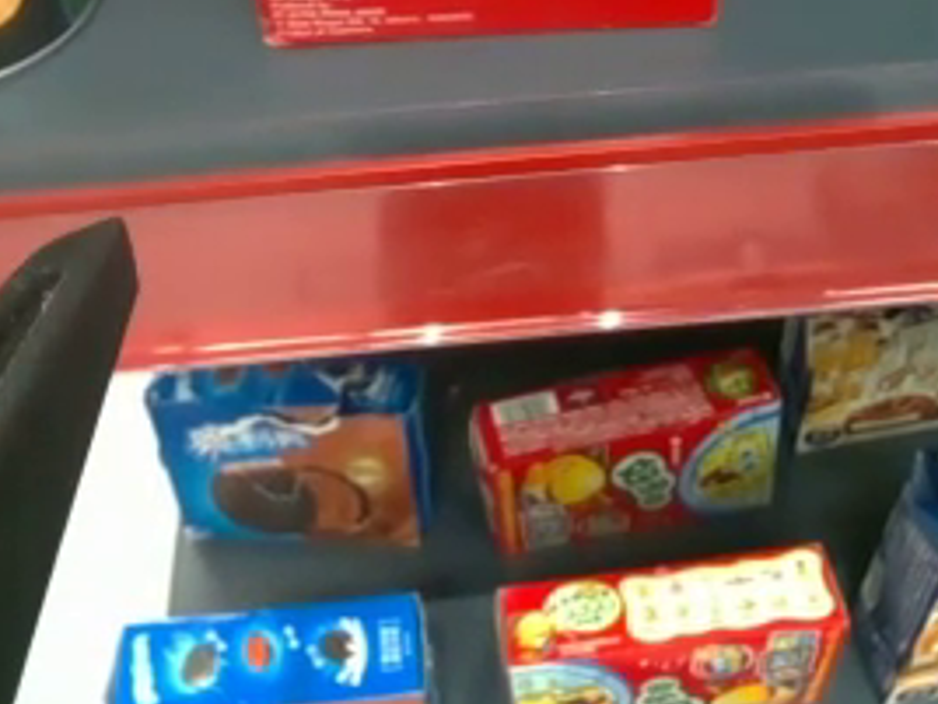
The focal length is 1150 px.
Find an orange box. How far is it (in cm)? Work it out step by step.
Position in the image: (691, 639)
Edges: (507, 667), (844, 621)
Size in the image = √((844 - 507)² + (667 - 621)²) = 340 px
Actual size ≈ 14.2 cm
Distance = focal length × actual size / size in the image = 1150 × 14.2 / 340 = 48.0 cm
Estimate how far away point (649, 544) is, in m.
0.595
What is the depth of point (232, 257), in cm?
23.3
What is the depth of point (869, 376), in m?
0.587
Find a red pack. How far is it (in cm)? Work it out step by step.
Position in the image: (631, 450)
Edges: (481, 478), (777, 425)
Size in the image = √((777 - 481)² + (478 - 425)²) = 301 px
Actual size ≈ 14.8 cm
Distance = focal length × actual size / size in the image = 1150 × 14.8 / 301 = 56.5 cm
